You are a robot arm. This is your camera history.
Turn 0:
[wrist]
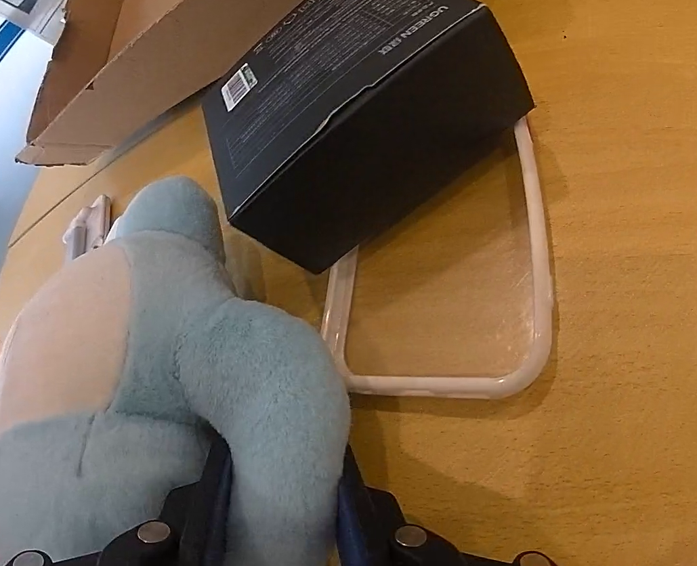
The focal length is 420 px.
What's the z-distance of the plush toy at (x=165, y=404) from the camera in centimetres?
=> 10.2 cm
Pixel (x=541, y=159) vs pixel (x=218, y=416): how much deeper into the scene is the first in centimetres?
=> 4.7 cm
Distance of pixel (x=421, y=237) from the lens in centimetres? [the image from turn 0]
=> 15.9 cm
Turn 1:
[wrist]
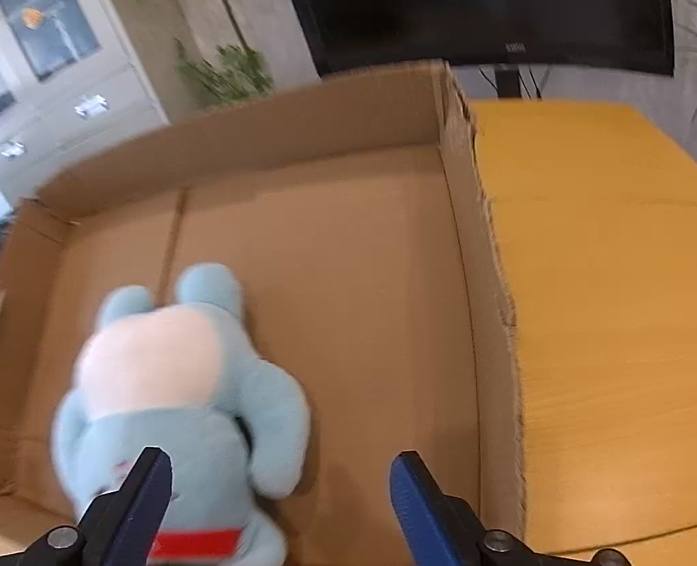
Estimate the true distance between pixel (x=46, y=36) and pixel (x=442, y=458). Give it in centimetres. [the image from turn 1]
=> 143.0 cm
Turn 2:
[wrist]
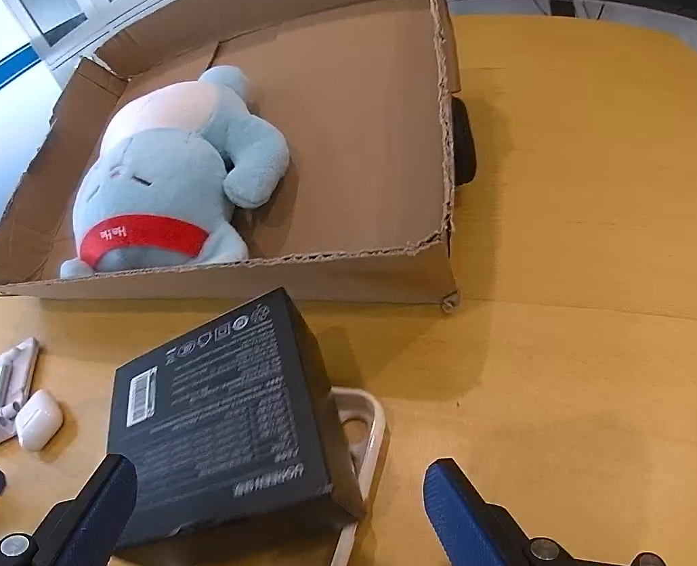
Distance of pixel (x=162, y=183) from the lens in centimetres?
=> 22.9 cm
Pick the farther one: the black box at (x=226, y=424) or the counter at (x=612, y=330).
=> The counter
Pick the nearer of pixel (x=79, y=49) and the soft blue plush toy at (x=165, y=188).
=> The soft blue plush toy at (x=165, y=188)
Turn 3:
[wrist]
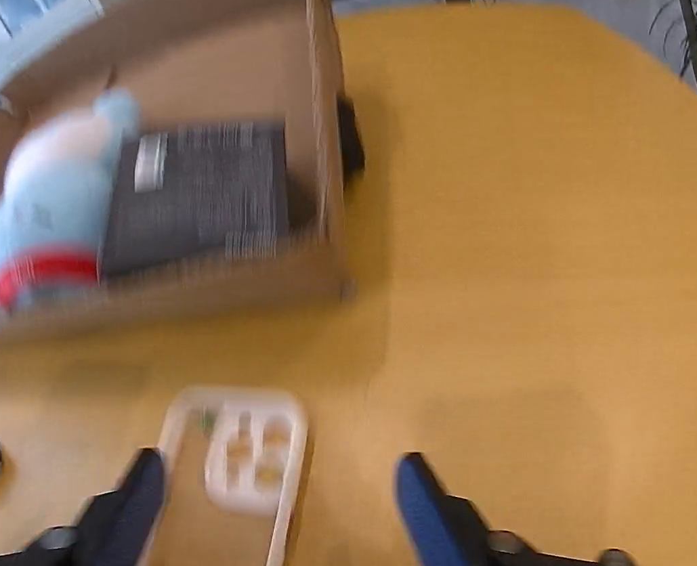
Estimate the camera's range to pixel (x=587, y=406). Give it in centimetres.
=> 17.0 cm
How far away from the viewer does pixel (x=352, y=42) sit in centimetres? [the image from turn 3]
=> 59.0 cm
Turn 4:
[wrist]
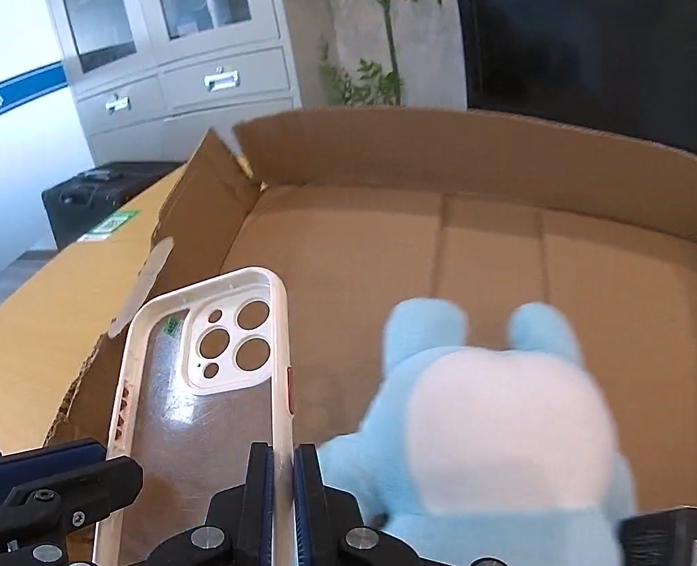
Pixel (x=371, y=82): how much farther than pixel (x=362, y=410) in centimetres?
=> 104.1 cm
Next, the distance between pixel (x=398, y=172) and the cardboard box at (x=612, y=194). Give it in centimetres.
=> 18.2 cm
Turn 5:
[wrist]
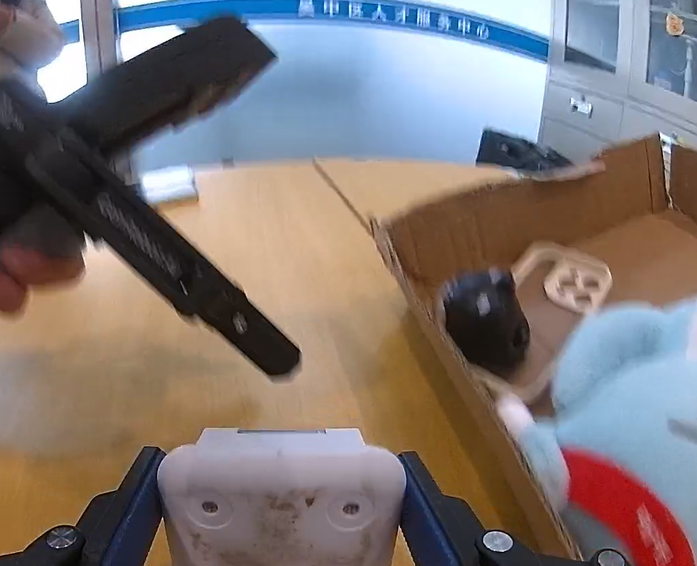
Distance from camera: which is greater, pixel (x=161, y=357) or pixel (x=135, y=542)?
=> Pixel (x=161, y=357)
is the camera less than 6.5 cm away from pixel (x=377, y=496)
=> No
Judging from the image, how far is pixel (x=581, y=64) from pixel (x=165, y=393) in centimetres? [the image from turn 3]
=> 58.4 cm
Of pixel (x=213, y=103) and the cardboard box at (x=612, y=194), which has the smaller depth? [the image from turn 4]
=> The cardboard box at (x=612, y=194)
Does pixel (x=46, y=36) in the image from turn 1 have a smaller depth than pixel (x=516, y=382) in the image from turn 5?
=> No
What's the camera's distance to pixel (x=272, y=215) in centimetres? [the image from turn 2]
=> 28.4 cm
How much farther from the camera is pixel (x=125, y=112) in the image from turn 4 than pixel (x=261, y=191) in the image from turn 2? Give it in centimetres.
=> 89.0 cm
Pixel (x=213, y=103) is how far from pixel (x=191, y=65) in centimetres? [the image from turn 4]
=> 14.1 cm
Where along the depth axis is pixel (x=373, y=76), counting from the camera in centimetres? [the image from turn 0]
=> 11.5 cm
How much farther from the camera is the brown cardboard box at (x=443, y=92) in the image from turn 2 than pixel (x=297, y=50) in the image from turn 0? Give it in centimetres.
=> 3.8 cm
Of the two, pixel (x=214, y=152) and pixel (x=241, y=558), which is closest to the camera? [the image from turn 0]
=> Pixel (x=241, y=558)
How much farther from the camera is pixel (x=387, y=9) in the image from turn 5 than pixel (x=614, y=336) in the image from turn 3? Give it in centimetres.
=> 100.2 cm
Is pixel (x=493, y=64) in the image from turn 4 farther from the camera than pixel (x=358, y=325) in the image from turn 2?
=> Yes
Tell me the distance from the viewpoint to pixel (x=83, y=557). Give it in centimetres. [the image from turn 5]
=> 5.5 cm
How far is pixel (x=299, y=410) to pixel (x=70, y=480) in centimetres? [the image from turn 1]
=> 15.6 cm
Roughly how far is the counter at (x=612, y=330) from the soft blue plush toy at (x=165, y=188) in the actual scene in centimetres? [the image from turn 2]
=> 26.6 cm
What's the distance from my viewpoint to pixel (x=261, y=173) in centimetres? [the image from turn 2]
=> 26.3 cm
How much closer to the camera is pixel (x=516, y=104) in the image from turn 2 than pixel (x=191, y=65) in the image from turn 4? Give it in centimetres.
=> 64.8 cm
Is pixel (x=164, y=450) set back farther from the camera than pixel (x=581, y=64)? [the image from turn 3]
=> No
